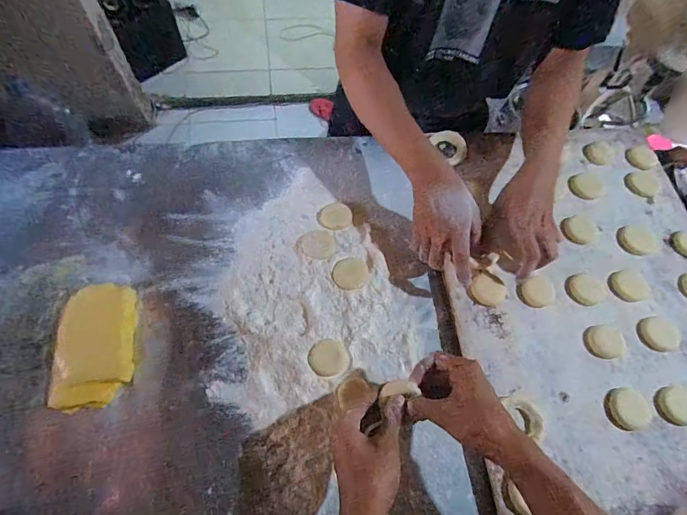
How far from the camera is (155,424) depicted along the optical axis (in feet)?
1.537

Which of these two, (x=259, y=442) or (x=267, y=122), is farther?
(x=267, y=122)

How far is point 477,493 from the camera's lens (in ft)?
1.446

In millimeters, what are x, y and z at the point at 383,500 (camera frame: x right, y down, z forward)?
(37, 224, 351)

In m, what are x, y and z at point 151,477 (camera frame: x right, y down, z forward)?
(-0.219, 0.252, 0.442)

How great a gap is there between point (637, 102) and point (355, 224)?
5.732 feet

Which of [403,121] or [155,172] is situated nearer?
[403,121]

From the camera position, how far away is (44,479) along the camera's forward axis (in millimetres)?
441

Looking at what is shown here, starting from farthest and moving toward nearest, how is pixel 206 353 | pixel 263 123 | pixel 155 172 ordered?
pixel 263 123 → pixel 155 172 → pixel 206 353

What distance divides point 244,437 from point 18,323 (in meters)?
0.329

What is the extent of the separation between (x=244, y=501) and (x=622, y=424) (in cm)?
46.3

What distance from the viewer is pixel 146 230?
1.938 feet

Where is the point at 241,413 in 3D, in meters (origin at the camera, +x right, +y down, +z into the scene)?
(-0.125, 0.192, 0.476)

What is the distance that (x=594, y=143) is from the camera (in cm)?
68.4

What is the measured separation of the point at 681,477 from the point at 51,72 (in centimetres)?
205.7

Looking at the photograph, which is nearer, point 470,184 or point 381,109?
point 381,109

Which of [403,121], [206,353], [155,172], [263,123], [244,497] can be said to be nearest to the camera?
[244,497]

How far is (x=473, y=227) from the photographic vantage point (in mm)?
533

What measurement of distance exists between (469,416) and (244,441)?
265 millimetres

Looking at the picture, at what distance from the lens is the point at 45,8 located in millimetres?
1467

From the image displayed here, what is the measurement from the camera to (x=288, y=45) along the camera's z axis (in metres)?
2.186

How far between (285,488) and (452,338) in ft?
0.924

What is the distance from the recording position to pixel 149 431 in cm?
46.4
